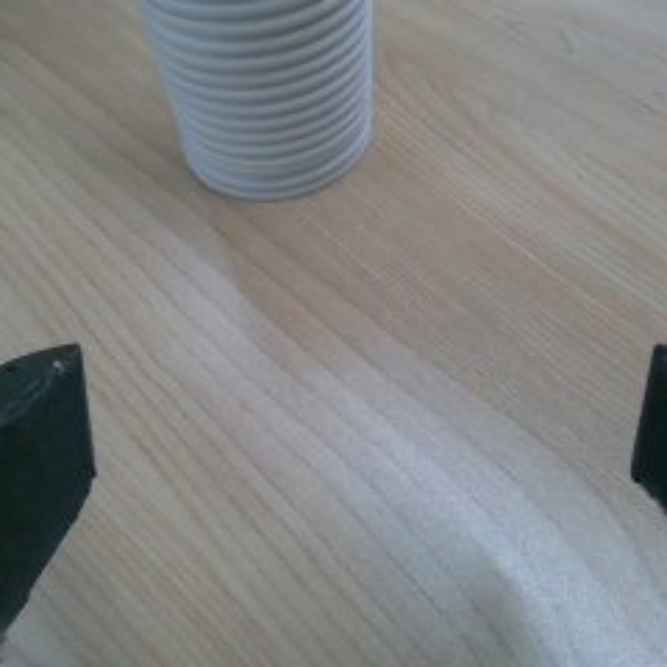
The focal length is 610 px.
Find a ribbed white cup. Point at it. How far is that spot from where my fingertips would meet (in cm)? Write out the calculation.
Where the fingertips would meet: at (355, 368), depth ≈ 11.2 cm
Ribbed white cup: at (265, 62), depth ≈ 16.9 cm
Forward = object depth - fingertip depth = 16.9 - 11.2 = 5.7 cm
Right of the fingertips ≈ -2.1 cm
Down from the fingertips ≈ -8.3 cm
Total distance = √(forward² + right² + down²) = √(5.7² + (-2.1)² + (-8.3)²) = 10.3 cm
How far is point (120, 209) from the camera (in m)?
0.221
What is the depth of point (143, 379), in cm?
18.2
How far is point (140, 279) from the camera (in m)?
0.203
